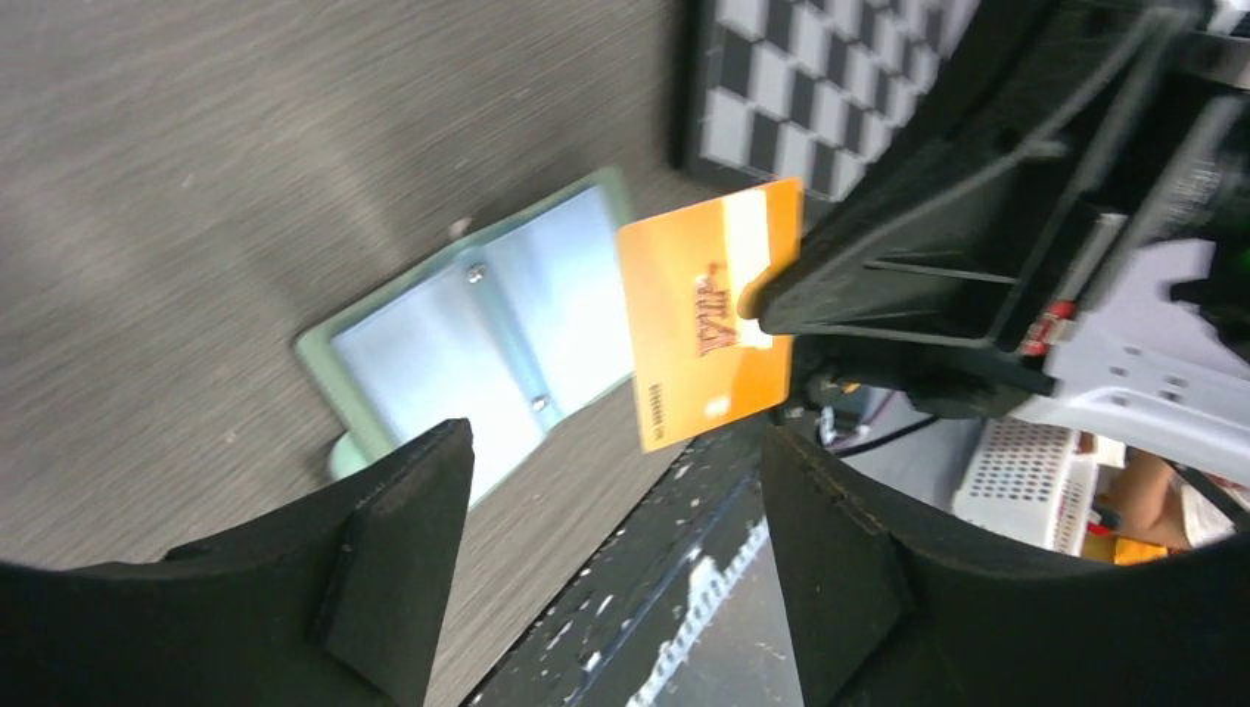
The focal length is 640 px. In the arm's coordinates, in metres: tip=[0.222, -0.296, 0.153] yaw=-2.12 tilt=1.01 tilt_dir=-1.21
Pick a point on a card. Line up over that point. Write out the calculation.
Card: at (700, 254)
Going straight down, the gripper lands at: (376, 368)
Gap right in the image ≈ 0.039 m
Gap up in the image ≈ 0.042 m
Image right, in the arm's axes = (cos(yaw), sin(yaw)) = (cos(-2.12), sin(-2.12)) = (-0.522, -0.853)
Image up, in the arm's axes = (-sin(yaw), cos(yaw)) = (0.853, -0.522)
Move = gap right × image right + gap up × image up = 0.039 × (-0.522, -0.853) + 0.042 × (0.853, -0.522) = (0.015, -0.055) m
Goal = tip + move = (0.222, -0.296) + (0.015, -0.055) = (0.237, -0.351) m
Distance to move = √(0.015² + (-0.055)²) = 0.057 m
Lined up to begin with (within 0.02 m)? 0.057 ≥ 0.02, so no
